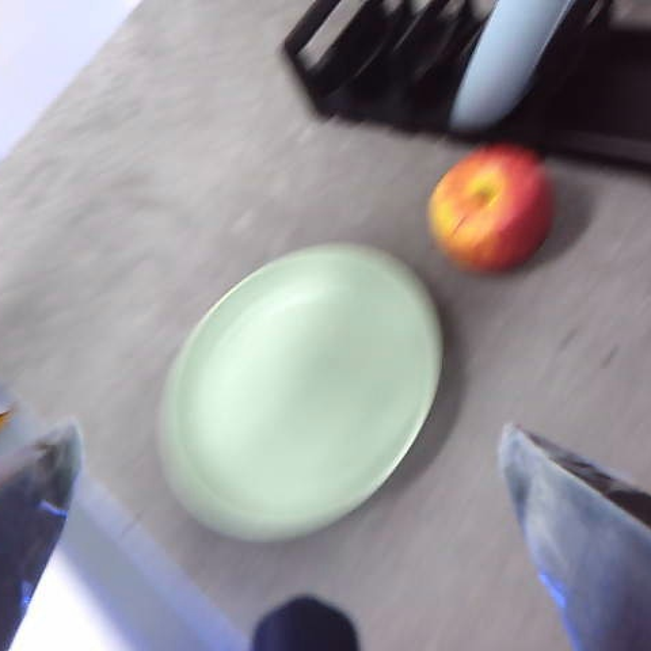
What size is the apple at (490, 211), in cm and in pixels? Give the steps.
Real size: about 7.7 cm
Edges: (490, 147), (490, 271)
Apparent size = 271 - 147 = 124 px
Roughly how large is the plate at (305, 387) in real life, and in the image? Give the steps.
Real size: about 23.0 cm
Edges: (185, 508), (416, 277)
Apparent size = sqrt((416 - 185)^2 + (508 - 277)^2) = 327 px
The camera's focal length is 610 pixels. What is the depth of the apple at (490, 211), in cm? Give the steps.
Distance = focal length * real size / apparent size = 610 * 7.7 / 124 = 37.9 cm
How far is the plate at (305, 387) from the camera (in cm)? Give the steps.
Distance = focal length * real size / apparent size = 610 * 23.0 / 327 = 42.9 cm
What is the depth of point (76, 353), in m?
0.552
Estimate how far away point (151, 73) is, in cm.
74.5
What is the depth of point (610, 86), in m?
0.437
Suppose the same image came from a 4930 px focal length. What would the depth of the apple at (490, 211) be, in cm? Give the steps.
Distance = focal length * real size / apparent size = 4930 * 7.7 / 124 = 306.1 cm
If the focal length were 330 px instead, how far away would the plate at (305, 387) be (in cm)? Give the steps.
Distance = focal length * real size / apparent size = 330 * 23.0 / 327 = 23.2 cm
